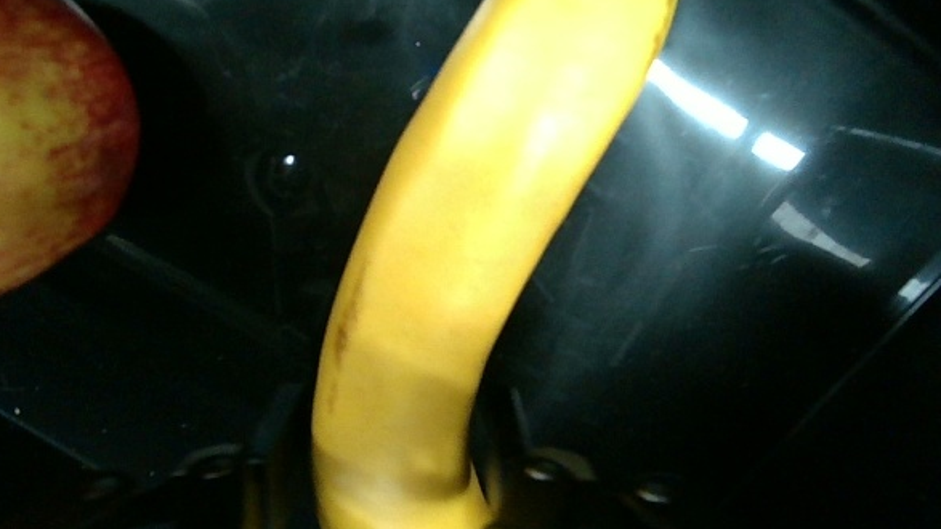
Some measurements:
Question: How far left/right, up/down and in/out from the fingertips is the apple @ (28, 119)?
Answer: Travel 2.2 inches left, 3.2 inches up and 2.2 inches back.

Question: Depth reading at the long yellow banana @ (526, 104)?
Answer: That's 4.3 inches.

Question: For alignment with the long yellow banana @ (526, 104), is a left correction of the hand required?
Answer: no

